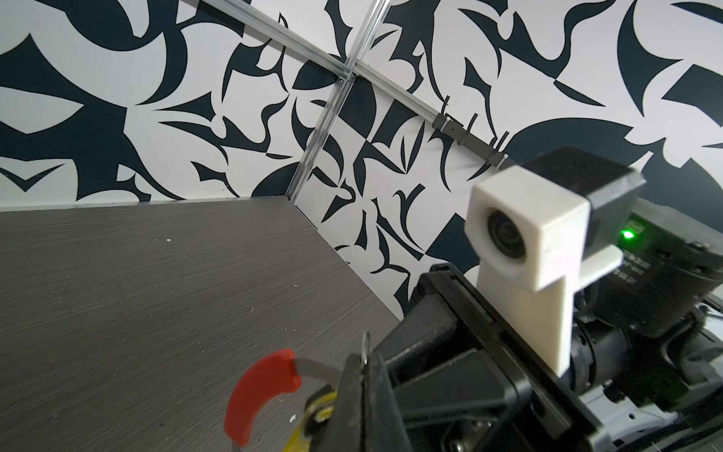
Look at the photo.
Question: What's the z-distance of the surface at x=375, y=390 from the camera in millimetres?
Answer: 76 mm.

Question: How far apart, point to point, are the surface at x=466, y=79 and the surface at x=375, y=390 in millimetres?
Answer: 735 mm.

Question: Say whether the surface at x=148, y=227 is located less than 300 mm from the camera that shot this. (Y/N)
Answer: N.

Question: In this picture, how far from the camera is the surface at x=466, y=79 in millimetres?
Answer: 656 mm.

